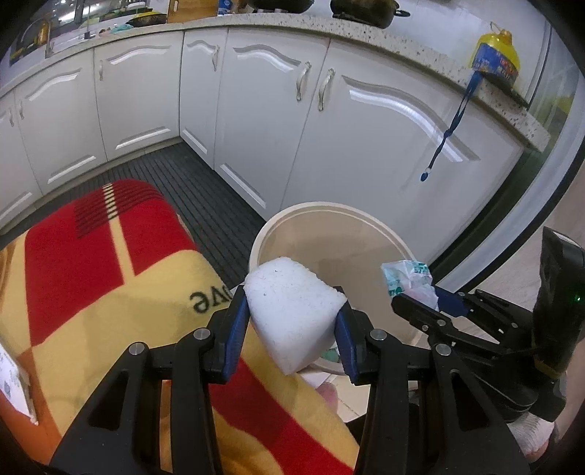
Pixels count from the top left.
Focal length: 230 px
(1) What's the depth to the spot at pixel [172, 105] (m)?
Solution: 0.953 m
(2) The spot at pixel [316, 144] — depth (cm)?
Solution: 52.0 cm
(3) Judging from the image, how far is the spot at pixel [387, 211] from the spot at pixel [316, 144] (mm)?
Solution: 237 mm
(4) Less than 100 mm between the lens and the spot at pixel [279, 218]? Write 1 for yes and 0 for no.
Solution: 0
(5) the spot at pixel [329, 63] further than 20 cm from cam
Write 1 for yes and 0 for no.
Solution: 1
